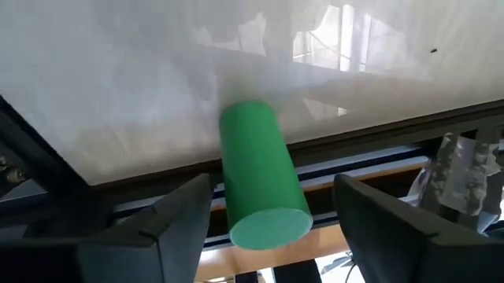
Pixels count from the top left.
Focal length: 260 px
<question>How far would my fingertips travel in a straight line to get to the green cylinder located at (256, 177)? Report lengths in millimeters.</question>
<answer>13 millimeters</answer>
